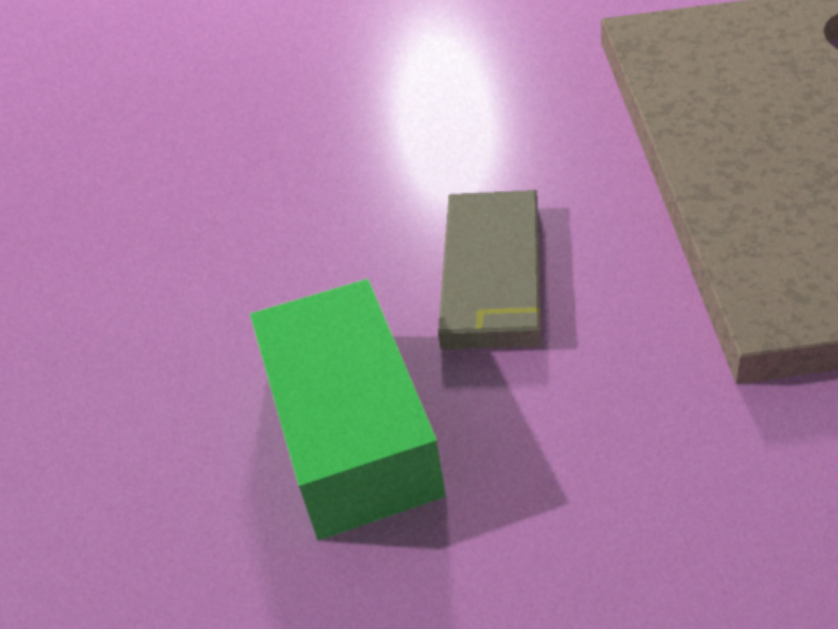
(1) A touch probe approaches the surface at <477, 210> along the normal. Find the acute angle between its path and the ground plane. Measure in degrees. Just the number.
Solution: 90
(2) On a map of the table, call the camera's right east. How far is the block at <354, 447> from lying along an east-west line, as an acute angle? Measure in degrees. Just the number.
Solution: 73
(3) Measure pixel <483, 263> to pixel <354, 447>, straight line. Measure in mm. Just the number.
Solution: 76
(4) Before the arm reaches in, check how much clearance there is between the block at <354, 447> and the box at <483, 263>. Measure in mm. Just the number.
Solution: 13
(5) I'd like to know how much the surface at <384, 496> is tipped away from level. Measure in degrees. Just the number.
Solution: 90
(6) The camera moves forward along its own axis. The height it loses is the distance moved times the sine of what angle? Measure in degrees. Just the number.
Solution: 44
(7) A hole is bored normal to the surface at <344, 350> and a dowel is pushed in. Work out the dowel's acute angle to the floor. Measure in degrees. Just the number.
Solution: 90
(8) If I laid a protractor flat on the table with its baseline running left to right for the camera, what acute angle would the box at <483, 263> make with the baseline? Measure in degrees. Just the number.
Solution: 86
